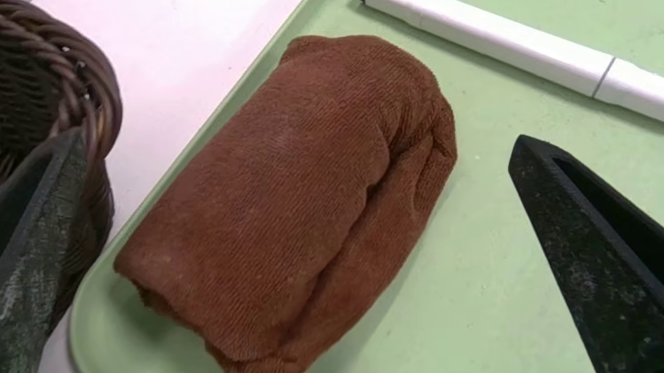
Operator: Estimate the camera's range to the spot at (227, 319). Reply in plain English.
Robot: Somewhere near 174 millimeters.
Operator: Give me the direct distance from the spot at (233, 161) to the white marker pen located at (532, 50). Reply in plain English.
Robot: Around 140 millimeters.
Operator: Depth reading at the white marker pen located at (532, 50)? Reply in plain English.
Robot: It's 251 millimeters away.
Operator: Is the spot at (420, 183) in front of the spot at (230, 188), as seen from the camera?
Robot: No.
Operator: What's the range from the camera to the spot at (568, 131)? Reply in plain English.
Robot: Around 250 millimeters.
